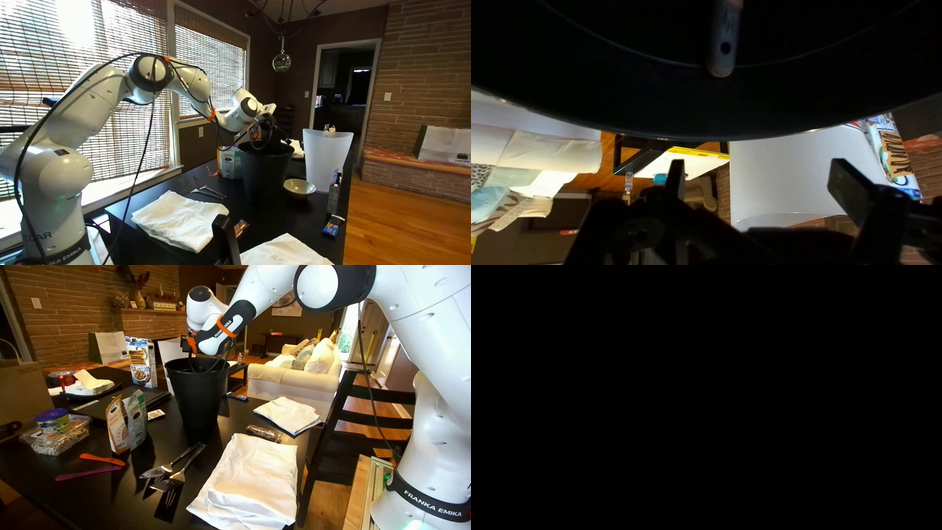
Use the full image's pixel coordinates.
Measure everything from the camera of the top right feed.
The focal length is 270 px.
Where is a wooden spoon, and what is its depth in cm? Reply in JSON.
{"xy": [723, 60], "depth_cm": 20.9}
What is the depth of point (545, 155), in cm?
144.5
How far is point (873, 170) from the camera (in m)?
0.346
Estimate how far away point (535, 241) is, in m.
3.506
